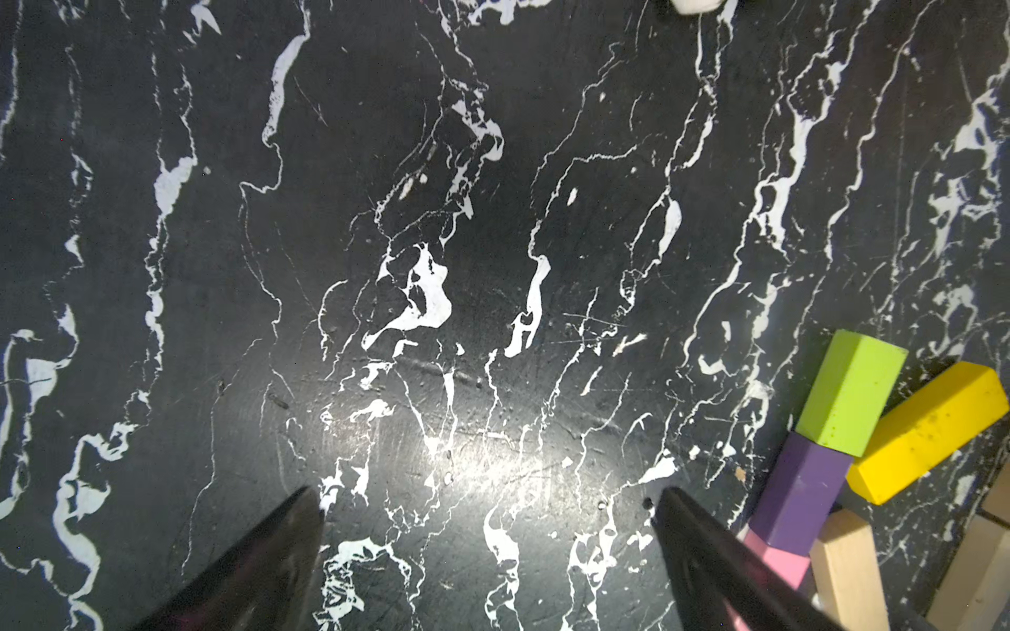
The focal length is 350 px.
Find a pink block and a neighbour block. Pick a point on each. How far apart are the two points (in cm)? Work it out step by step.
Pink block: pixel (787, 563), depth ≈ 20.3 cm
Neighbour block: pixel (808, 474), depth ≈ 19.6 cm
Difference in the image plane ≈ 5.2 cm
Depth difference = 20.3 − 19.6 = 0.7 cm
Straight-line distance = √(difference in the image plane² + depth difference²) = √(5.2² + 0.7²) = 5.2 cm
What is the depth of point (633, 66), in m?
0.17
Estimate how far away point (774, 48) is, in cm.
17.6
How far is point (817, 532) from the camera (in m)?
0.20
